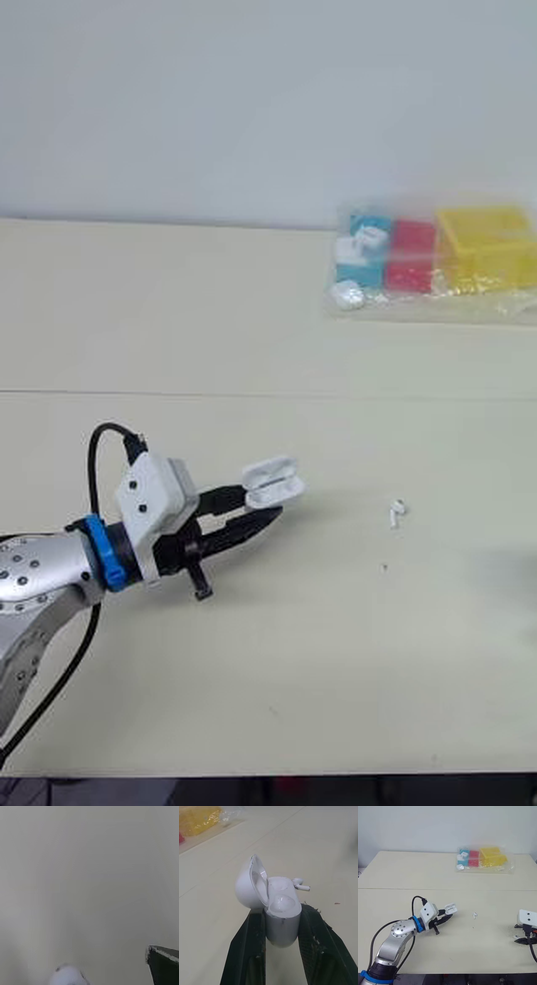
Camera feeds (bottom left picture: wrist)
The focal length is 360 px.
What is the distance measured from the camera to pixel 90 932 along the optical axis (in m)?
0.154

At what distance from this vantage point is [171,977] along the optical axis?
0.091 m

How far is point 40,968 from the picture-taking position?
15.1 cm

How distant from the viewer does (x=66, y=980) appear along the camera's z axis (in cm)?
15.1

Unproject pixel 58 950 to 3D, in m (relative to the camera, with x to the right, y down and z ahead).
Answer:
(-0.013, 0.023, 0.152)

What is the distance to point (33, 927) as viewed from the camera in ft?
0.496

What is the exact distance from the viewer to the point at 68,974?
5.96 inches

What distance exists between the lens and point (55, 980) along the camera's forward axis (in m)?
0.151

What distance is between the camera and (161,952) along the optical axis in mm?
101

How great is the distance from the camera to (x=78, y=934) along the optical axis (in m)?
0.153
